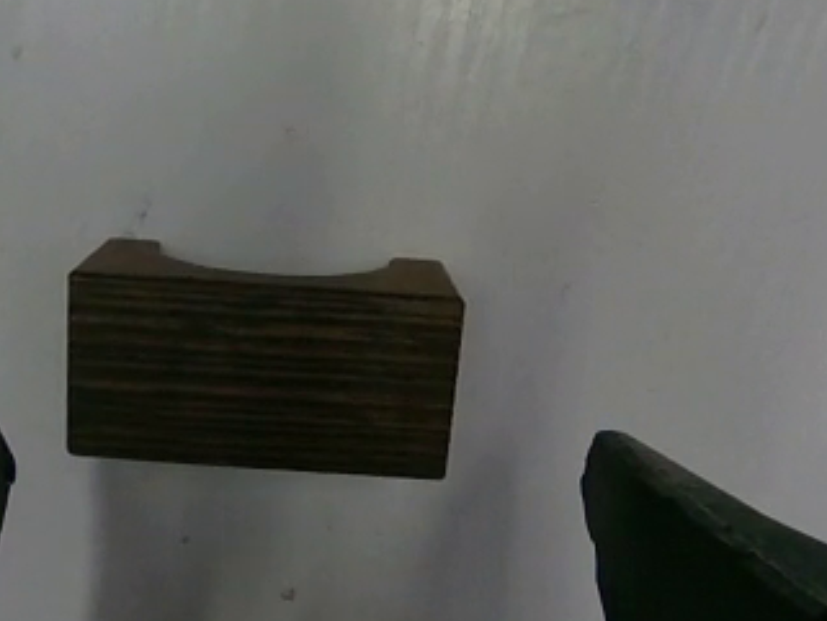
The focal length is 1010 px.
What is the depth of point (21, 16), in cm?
16.8
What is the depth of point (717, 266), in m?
0.179
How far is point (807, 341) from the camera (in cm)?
18.3
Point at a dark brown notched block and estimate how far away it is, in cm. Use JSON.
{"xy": [194, 367], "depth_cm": 15.5}
